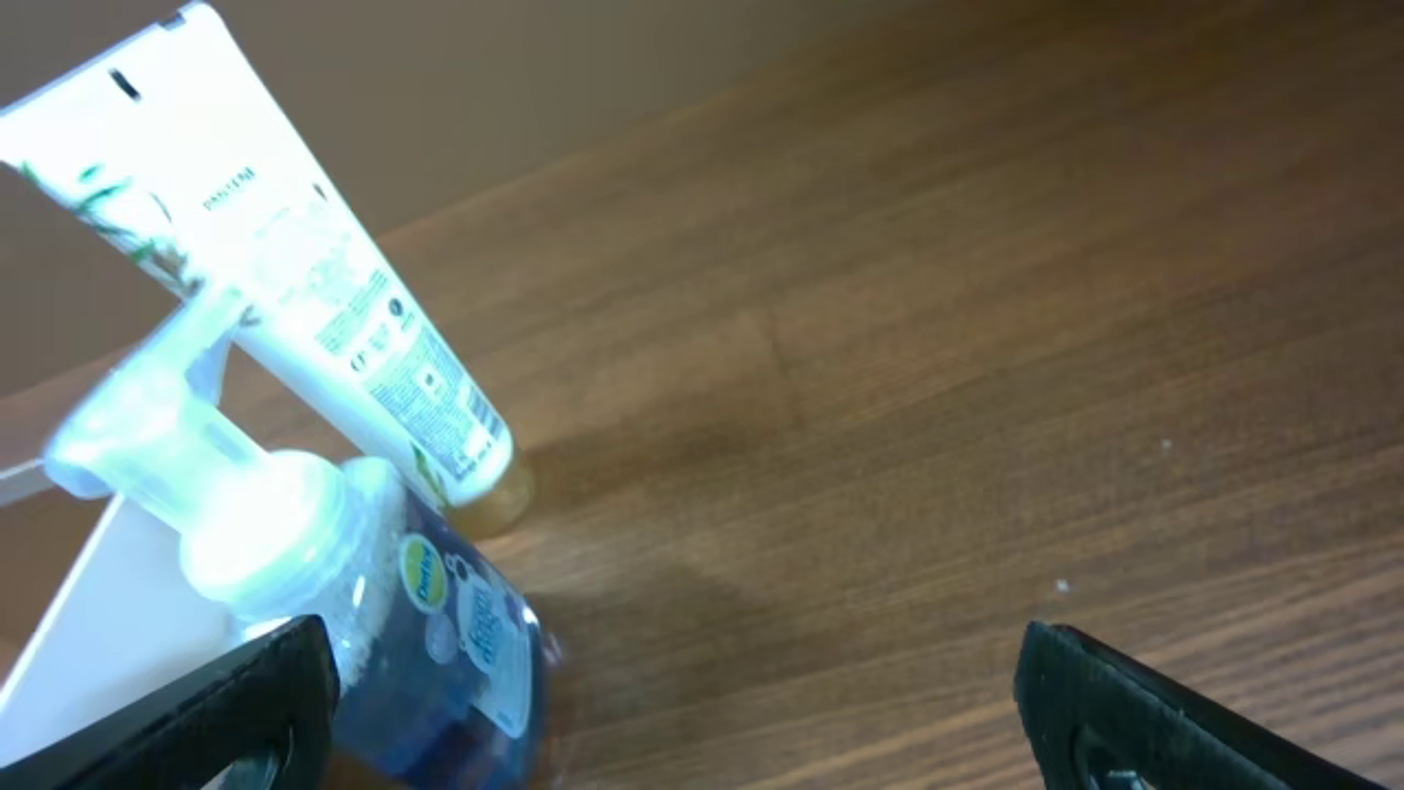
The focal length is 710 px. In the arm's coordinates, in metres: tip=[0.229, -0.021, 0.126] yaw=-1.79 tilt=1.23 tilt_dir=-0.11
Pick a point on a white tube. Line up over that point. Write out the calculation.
White tube: pixel (154, 141)
Spot straight below the gripper: below the image
Error right in the image ≈ -0.148 m
Error up in the image ≈ 0.149 m
Image right, in the arm's axes = (cos(yaw), sin(yaw)) = (cos(-1.79), sin(-1.79)) = (-0.217, -0.976)
Image up, in the arm's axes = (-sin(yaw), cos(yaw)) = (0.976, -0.217)
Move = error right × image right + error up × image up = -0.148 × (-0.217, -0.976) + 0.149 × (0.976, -0.217) = (0.178, 0.112) m
Target = tip + move = (0.229, -0.021) + (0.178, 0.112) = (0.407, 0.091) m
Length of the move = √(0.178² + 0.112²) = 0.210 m
Lined up to begin with (within 0.02 m)? 0.210 ≥ 0.02, so no
